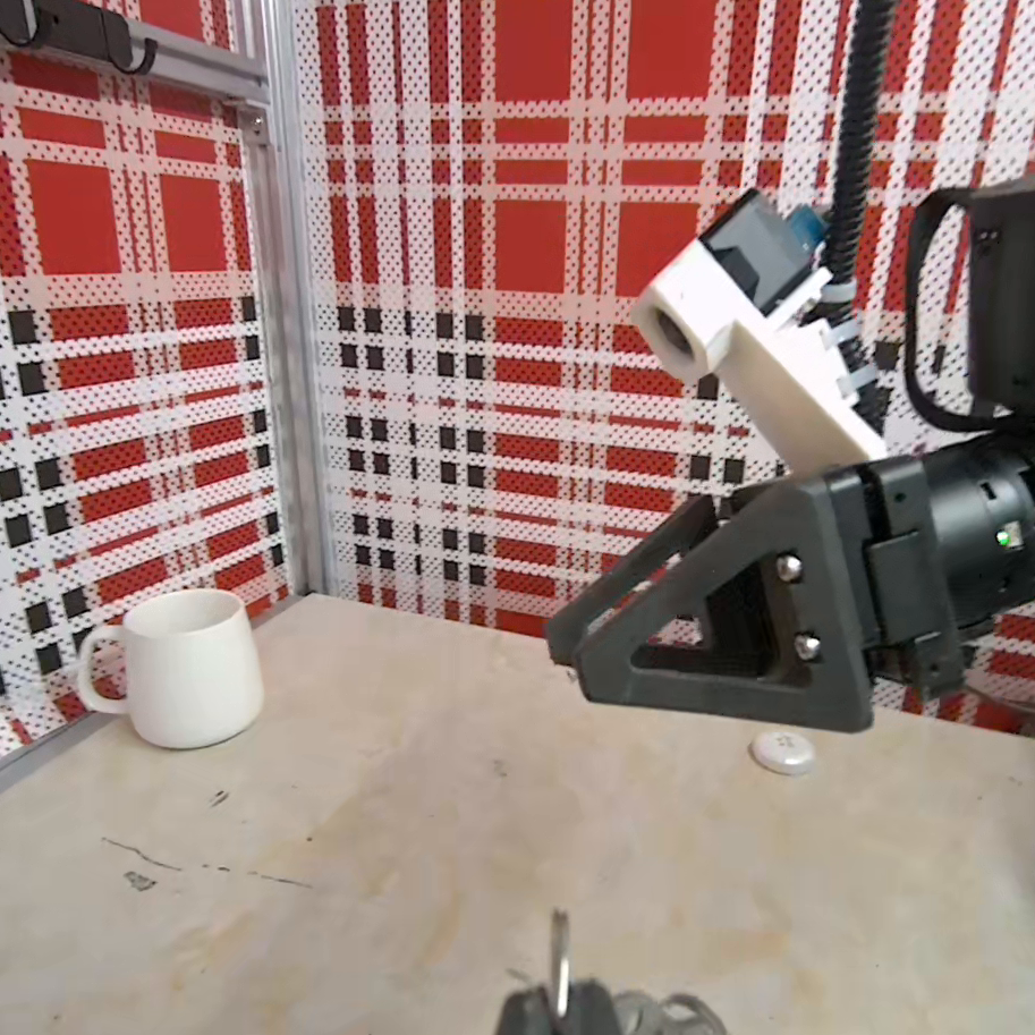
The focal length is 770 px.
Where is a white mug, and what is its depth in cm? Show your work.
Location: (188, 702)
Opposite edges: (150, 597), (182, 747)
Size in the image = √((182 − 150)² + (747 − 597)²) = 153 px
Real size ≈ 11.0 cm
Distance = focal length × real size ÷ size in the image = 770 × 11.0 ÷ 153 = 55.4 cm
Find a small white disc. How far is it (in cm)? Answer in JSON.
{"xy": [785, 758], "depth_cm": 57.8}
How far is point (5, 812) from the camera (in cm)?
50.3
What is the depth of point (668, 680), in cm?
22.9
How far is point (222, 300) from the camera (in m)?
0.717
